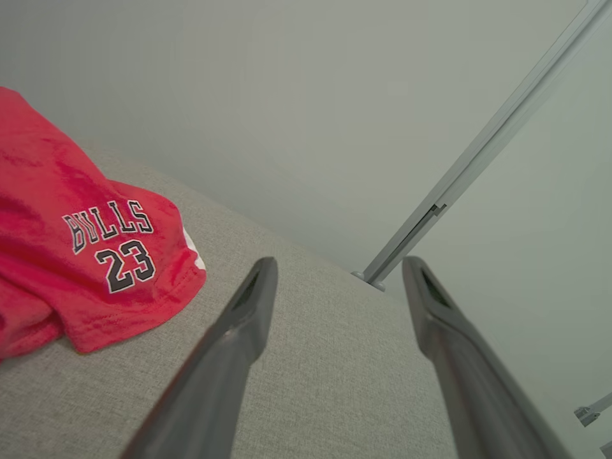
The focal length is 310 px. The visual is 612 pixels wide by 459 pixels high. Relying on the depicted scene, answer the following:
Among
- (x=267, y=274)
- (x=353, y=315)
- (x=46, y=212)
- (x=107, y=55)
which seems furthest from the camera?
(x=107, y=55)

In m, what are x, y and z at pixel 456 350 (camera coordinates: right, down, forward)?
(0.033, 0.027, 0.066)

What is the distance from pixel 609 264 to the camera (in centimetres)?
73.3

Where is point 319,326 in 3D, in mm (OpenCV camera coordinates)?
(14, 101, 330)

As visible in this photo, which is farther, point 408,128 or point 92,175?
point 408,128

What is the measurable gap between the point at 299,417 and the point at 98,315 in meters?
0.153

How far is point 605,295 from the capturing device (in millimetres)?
777

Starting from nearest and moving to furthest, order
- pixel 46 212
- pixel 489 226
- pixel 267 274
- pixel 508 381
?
pixel 508 381 → pixel 267 274 → pixel 46 212 → pixel 489 226

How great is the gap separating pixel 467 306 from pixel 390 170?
0.465m

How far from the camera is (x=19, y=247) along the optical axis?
186 mm

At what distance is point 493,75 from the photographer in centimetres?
56.5

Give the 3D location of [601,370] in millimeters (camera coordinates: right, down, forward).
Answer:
(967, 467, 905)

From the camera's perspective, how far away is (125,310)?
0.227 m

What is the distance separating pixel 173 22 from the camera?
22.41 inches

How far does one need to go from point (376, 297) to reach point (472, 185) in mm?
406

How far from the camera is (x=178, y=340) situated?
0.791 feet

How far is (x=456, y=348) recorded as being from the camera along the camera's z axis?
6.6 centimetres

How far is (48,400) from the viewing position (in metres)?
0.179

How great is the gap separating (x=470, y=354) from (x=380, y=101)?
0.621 metres

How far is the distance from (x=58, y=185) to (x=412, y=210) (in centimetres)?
64.1

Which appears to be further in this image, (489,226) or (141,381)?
(489,226)

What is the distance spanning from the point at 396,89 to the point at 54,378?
2.055 feet

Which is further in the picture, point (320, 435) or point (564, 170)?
point (564, 170)
